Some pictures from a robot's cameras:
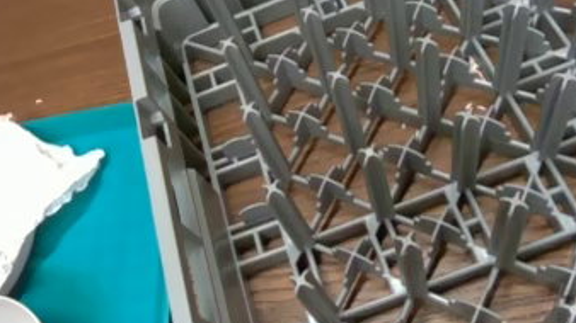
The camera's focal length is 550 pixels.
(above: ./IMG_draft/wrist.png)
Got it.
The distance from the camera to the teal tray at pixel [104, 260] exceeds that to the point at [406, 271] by 11.1 cm.
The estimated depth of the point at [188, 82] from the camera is 43.0 cm.
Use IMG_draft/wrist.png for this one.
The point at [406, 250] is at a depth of 25.4 cm.
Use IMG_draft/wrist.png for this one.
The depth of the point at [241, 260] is 35.1 cm.
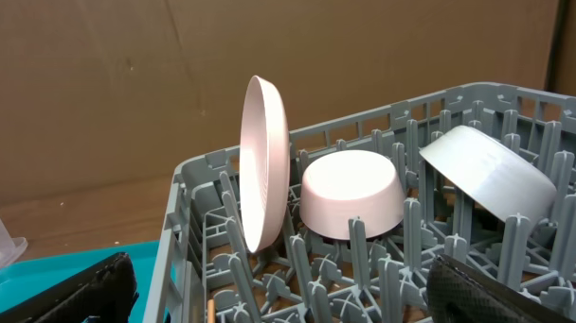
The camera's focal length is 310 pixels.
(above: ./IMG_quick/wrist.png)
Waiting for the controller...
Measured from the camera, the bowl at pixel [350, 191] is 29.8 cm away.
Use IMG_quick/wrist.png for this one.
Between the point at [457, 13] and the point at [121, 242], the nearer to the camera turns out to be the point at [121, 242].
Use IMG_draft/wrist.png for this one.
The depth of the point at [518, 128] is 35.2 cm.
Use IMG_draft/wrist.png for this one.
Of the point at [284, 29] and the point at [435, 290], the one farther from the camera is the point at [284, 29].
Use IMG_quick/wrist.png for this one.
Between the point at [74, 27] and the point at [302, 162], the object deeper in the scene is the point at [74, 27].
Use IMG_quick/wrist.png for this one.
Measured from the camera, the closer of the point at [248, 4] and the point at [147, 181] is the point at [248, 4].
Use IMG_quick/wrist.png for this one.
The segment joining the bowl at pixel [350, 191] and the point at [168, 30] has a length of 43.2 cm.
